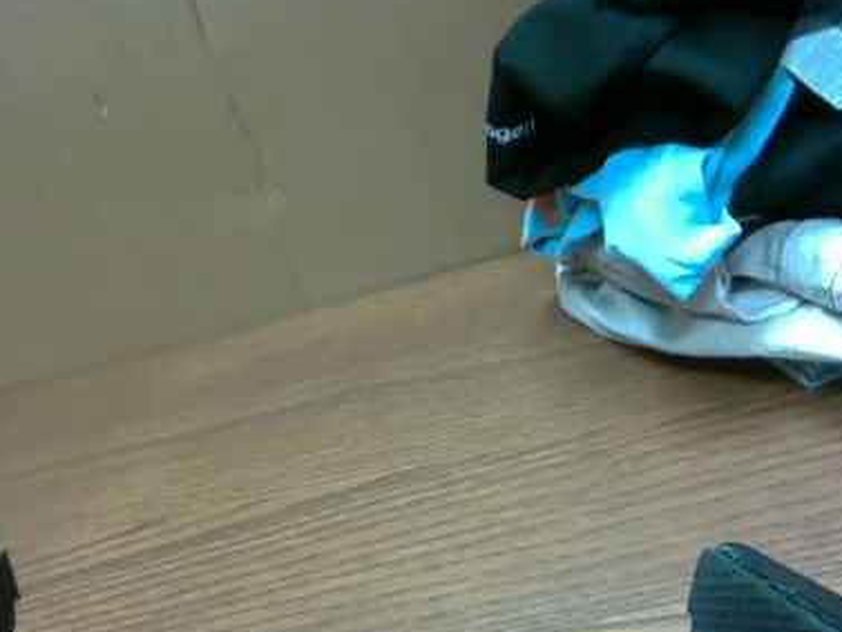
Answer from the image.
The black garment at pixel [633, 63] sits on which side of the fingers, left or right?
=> right
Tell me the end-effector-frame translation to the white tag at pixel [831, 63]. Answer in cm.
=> right 23.1 cm, up 3.7 cm, forward 29.7 cm
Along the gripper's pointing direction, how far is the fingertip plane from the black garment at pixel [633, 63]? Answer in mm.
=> 304 mm
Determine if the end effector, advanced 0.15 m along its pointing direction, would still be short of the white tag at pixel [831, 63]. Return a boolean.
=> true
